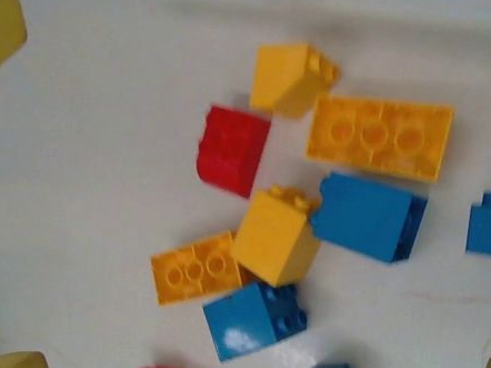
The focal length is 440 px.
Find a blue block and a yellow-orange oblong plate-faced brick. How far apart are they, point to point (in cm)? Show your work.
Blue block: at (368, 218), depth ≈ 18.8 cm
Yellow-orange oblong plate-faced brick: at (379, 136), depth ≈ 19.8 cm
Offset in the image plane ≈ 3.8 cm
Depth offset = 19.8 − 18.8 = 1.0 cm
Straight-line distance = √(offset in the image plane² + depth offset²) = √(3.8² + 1.0²) = 3.9 cm
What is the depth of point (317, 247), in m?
0.231
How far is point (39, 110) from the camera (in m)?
0.377
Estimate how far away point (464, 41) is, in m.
0.197
